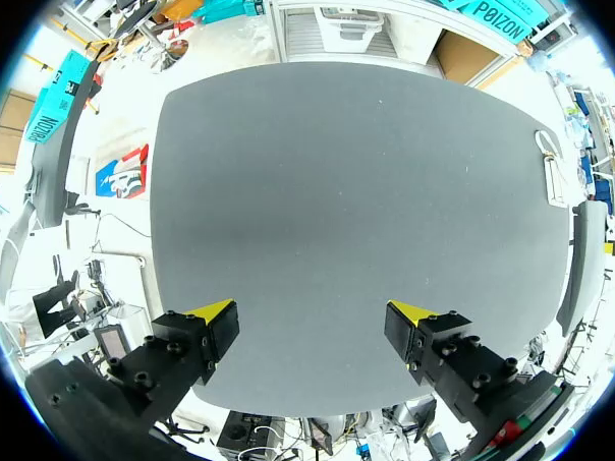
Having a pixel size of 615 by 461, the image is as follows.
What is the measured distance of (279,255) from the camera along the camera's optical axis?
317mm

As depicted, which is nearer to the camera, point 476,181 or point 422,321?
point 422,321

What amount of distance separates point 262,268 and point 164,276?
19.4 centimetres

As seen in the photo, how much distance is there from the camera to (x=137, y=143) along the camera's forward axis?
3.454 ft

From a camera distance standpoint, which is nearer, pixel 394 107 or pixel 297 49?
pixel 394 107

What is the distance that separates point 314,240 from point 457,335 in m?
0.26

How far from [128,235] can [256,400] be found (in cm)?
134.5

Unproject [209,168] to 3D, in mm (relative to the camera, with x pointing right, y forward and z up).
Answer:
(-159, 314, 100)

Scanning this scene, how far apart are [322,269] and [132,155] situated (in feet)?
4.89

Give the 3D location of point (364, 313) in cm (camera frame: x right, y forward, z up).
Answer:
(9.0, 31.9, -13.4)

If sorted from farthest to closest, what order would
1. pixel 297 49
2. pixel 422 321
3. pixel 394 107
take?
pixel 297 49
pixel 394 107
pixel 422 321

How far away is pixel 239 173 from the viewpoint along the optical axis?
1.027 ft

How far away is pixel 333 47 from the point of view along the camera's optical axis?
2.713 ft

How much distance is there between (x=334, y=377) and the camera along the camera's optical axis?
1.071 feet

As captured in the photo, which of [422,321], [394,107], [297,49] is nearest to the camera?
[422,321]

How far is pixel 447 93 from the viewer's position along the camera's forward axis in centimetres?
29.7

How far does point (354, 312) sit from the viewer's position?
0.32m

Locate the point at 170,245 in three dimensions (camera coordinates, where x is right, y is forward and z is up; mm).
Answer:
(-239, 321, -27)

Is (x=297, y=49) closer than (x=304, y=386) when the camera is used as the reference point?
No

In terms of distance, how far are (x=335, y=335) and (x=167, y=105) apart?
0.53m

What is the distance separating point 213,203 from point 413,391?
54.4 cm

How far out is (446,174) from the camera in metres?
0.30

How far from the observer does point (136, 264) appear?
41.07 inches
